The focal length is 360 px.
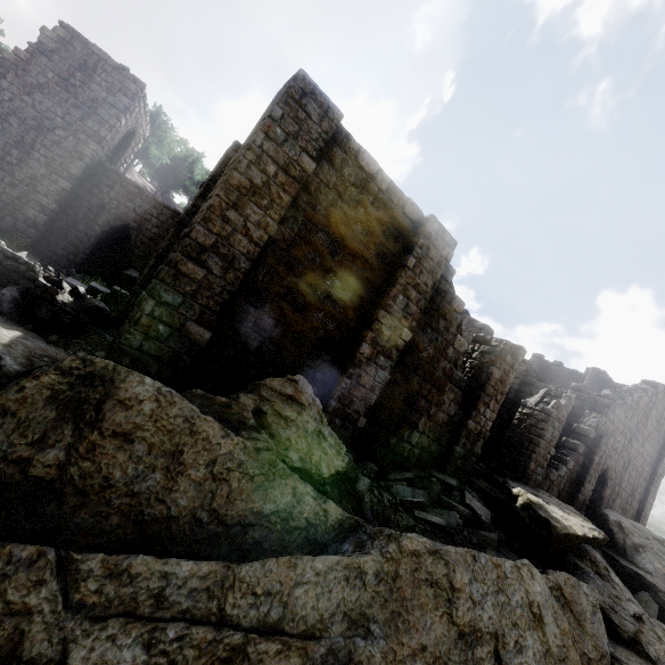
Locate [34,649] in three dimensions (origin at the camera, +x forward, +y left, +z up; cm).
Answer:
(344, 275, -293)

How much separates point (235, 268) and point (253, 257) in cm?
45

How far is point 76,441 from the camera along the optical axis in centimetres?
465

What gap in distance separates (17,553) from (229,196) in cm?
615

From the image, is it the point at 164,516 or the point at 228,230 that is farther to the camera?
the point at 228,230

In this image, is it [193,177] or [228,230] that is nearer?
[228,230]

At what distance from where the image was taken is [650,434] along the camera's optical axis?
71.7ft

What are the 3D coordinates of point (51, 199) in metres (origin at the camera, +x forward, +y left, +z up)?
(18.24, 13.99, 6.64)

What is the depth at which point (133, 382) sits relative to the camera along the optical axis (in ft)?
17.2

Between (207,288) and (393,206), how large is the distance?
5.26 m

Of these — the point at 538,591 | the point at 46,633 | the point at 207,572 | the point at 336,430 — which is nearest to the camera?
the point at 46,633

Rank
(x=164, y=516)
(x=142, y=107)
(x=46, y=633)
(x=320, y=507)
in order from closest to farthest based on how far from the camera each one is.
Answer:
(x=46, y=633), (x=164, y=516), (x=320, y=507), (x=142, y=107)

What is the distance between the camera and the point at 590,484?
17.7 m

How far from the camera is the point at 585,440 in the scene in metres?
17.5

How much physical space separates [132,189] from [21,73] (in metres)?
6.43

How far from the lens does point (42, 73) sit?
17.7 m

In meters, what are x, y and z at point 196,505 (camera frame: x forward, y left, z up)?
(5.21, 1.92, -2.44)

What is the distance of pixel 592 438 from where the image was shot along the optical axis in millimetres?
17741

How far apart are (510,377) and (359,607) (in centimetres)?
1006

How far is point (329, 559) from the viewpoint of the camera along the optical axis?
5.15 m

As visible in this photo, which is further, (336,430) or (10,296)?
(336,430)

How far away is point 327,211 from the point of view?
8.60m

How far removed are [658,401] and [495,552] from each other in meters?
20.1
